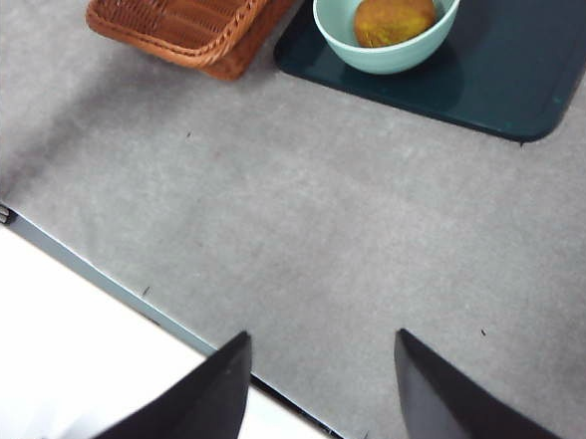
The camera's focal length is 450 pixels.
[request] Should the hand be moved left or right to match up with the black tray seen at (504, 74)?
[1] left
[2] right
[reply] 2
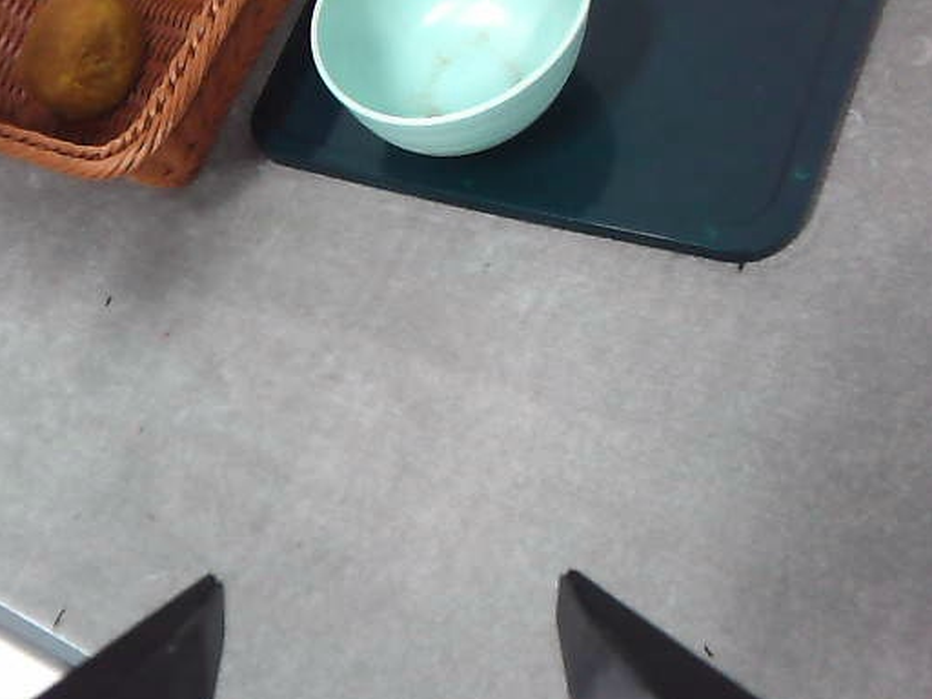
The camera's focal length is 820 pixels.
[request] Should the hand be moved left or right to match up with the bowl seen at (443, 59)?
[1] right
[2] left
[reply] 1
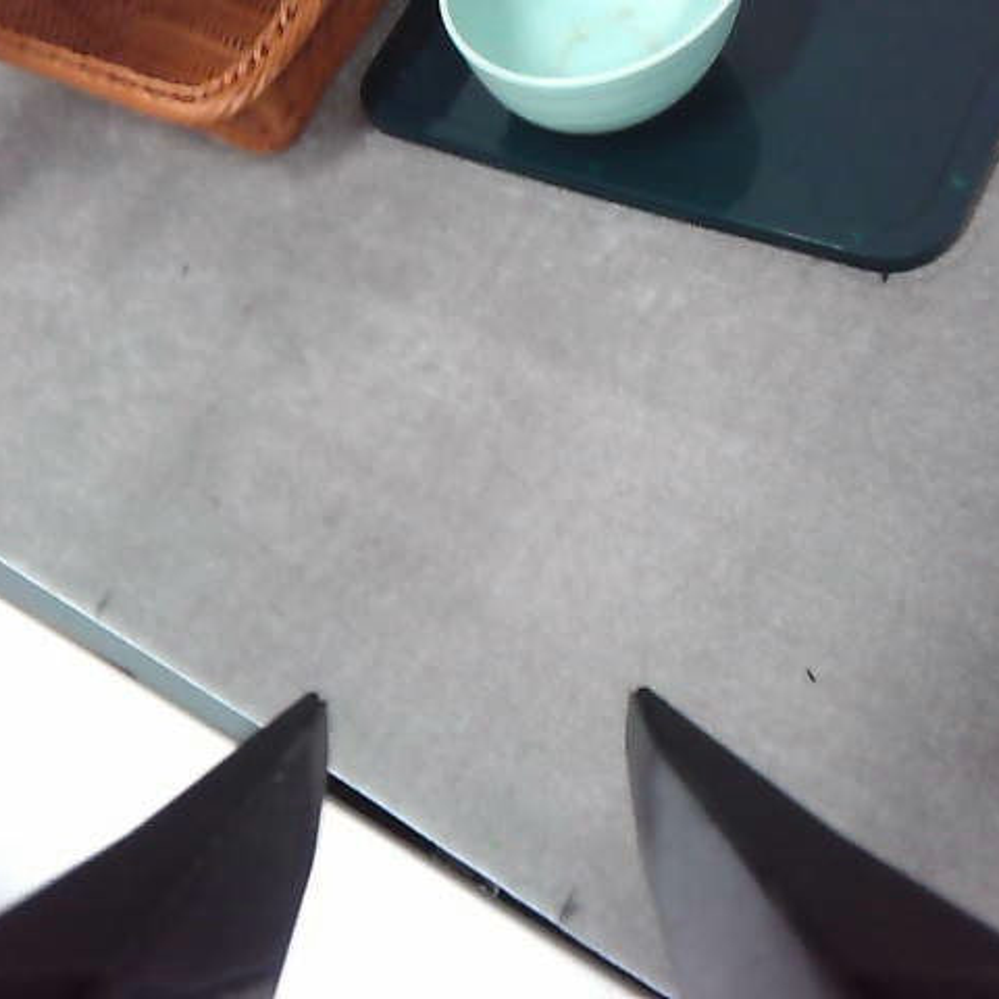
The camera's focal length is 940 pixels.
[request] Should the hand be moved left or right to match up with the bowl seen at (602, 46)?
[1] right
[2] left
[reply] 1
